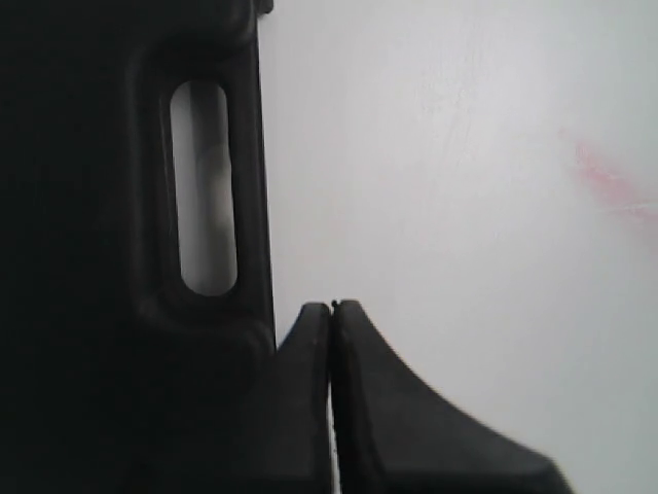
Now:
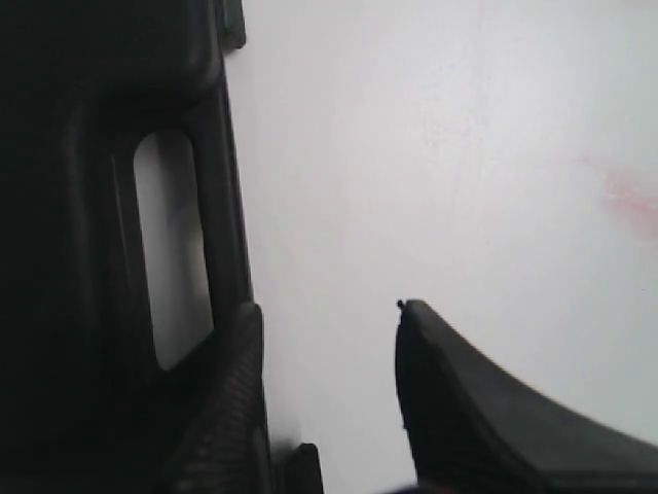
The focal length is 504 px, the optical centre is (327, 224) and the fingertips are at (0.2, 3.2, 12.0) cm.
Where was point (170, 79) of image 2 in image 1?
[216, 31]
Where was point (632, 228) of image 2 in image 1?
[595, 198]
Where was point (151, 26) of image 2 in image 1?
out of view
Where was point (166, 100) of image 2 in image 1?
[210, 48]
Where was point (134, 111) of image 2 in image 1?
[183, 55]
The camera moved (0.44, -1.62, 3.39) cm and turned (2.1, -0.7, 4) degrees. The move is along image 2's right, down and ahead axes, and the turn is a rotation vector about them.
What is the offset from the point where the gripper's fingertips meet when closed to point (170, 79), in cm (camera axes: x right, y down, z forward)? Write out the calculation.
In image 1: (216, 31)
Lens distortion: small
Without the rotation = (216, 31) rotated by (-2.1, 0.7, -4) degrees = (211, 60)
Disparity in x = 211 - 170 = 41 px
Pixels from centre = 211 - 327 = -116 px
Depth = (focal length * move right - pixels from centre * move ahead) / disparity = (504 * 0.44 - (-116) * 3.39) / 41 = (221.76 - (-393.24)) / 41 = 615 / 41 = 15.0 cm
Right of the camera = (x - centre x) * depth / focal length = (170 - 327) * 15.0 / 504 = -4.7 cm
Down from the camera = (y - centre y) * depth / focal length = (79 - 224) * 15.0 / 504 = -4.3 cm
Offset = (right, down, depth) - fingertips = (-4.7, -4.3, 15.0) - (0.2, 3.2, 12.0) = (-4.9, -7.5, 3.0) cm
Is that point where the fingertips would close? no
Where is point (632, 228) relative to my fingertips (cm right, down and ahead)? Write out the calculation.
In image 1: (595, 198)
Lens distortion: small
Without the rotation = (595, 198) rotated by (-2.1, 0.7, -4) degrees = (601, 197)
Disparity in x = 601 - 632 = -31 px
Pixels from centre = 601 - 327 = 274 px
Depth = (focal length * move right - pixels from centre * move ahead) / disparity = (504 * 0.44 - 274 * 3.39) / (-31) = (221.76 - 928.86) / (-31) = -707.1 / (-31) = 22.8 cm
Right of the camera ~ 13.6 cm
Down from the camera ~ 0.2 cm
Offset = (right, down, depth) - fingertips = (13.6, 0.2, 22.8) - (0.2, 3.2, 12.0) = (13.4, -3.0, 10.8) cm
Is that point where the fingertips would close? no
